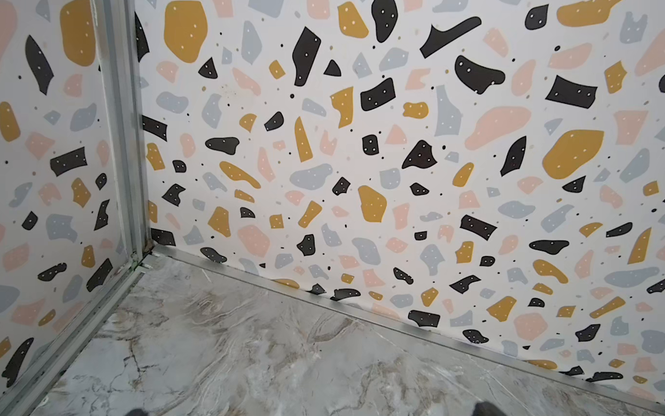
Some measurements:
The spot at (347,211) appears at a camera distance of 0.502 metres.
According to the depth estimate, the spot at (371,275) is 0.558 metres from the camera.
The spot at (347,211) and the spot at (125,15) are 0.361 metres apart.
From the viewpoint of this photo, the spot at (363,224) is 0.509 metres away.
